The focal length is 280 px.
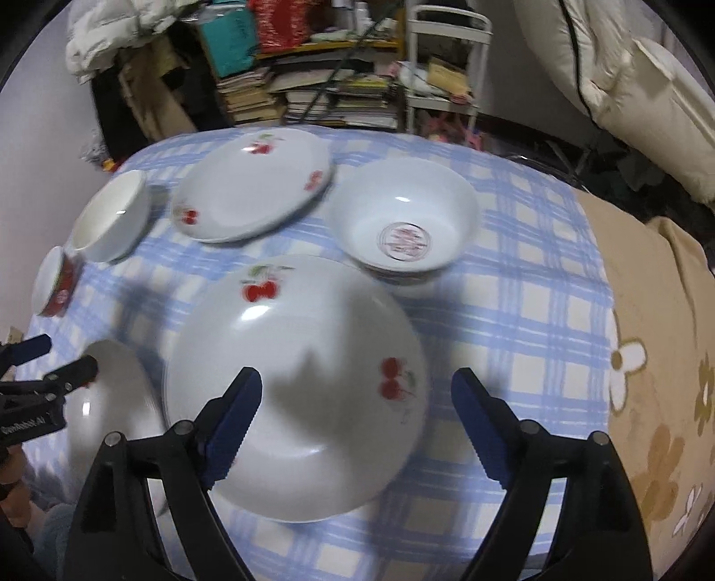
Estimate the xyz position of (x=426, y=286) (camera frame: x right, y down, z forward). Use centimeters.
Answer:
(5.3, -0.7, 20.7)

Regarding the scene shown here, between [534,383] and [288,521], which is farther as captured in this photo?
[534,383]

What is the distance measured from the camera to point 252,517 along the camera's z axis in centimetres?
14.6

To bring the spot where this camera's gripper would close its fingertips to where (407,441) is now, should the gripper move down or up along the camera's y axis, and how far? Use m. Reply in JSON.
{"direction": "down", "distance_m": 0.050}

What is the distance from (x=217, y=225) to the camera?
25.7cm

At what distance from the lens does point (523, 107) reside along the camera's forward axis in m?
0.813

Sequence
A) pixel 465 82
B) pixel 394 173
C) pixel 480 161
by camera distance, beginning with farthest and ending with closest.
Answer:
pixel 465 82 → pixel 480 161 → pixel 394 173

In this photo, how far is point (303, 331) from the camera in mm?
205

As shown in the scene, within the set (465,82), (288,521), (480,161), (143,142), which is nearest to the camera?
(288,521)

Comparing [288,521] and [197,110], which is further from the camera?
[197,110]

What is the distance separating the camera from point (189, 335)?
18.7cm

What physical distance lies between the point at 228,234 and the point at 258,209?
4.1cm

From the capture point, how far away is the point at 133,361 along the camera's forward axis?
17.1cm

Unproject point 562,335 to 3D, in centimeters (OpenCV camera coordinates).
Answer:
(16.6, 3.2, 17.6)

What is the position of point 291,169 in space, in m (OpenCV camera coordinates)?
(-0.076, -0.147, 0.290)

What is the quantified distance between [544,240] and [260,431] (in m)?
0.298

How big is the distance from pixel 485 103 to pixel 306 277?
1.200 meters

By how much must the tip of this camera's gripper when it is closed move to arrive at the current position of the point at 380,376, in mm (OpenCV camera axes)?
(15, 19, 54)

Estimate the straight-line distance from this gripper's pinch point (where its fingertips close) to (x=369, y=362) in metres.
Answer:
0.062

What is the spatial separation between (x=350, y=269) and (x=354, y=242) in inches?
1.91

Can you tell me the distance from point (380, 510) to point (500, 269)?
0.669 feet

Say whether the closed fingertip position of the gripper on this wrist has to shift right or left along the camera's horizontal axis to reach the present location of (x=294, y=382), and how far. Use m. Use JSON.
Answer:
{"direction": "left", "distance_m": 0.046}

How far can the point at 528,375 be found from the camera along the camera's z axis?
170 mm

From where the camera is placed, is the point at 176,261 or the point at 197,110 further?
the point at 197,110

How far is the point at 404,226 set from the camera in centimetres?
23.4

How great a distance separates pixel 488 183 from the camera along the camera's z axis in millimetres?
259

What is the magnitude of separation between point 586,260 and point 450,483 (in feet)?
0.788
